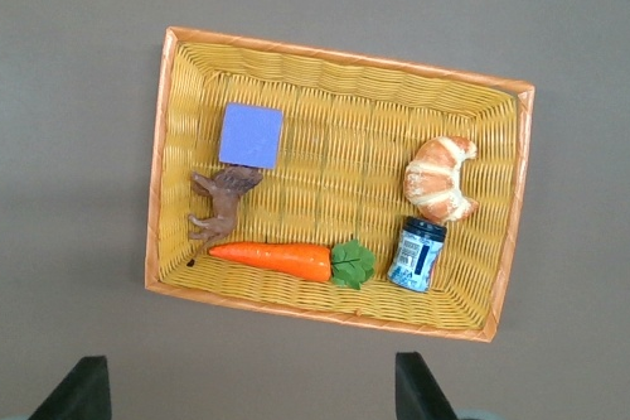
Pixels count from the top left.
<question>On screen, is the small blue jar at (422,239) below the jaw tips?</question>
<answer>No.</answer>
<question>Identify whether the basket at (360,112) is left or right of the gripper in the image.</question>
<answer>To line up with the basket at (360,112), the gripper must shift right.</answer>
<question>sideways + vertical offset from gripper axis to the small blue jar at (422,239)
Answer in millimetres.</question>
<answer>To center the small blue jar at (422,239) on the tool axis, the gripper moves 166 millimetres right and 46 millimetres down.</answer>
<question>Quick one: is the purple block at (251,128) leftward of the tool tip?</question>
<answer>yes</answer>
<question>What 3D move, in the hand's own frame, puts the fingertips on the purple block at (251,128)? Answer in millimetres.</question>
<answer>The hand-frame displacement from the fingertips to the purple block at (251,128) is 22 millimetres left, 77 millimetres up and 361 millimetres forward.</answer>
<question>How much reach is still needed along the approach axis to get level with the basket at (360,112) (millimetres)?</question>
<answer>The approach-axis offset between the TCP and the basket at (360,112) is 418 millimetres.</answer>
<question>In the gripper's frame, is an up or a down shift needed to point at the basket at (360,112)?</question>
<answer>For pointing at the basket at (360,112), the required vertical shift in the gripper's own frame is up.</answer>
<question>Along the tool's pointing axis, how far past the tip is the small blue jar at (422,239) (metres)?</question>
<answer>Along the tool axis, the small blue jar at (422,239) sits beyond the tool tip by 0.374 metres.</answer>
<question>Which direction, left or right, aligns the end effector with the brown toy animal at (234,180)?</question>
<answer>To bring the tool in line with the brown toy animal at (234,180), nudge it left.</answer>
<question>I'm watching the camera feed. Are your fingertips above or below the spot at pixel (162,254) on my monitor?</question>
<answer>The fingertips appear below the spot at pixel (162,254) in the photo.</answer>
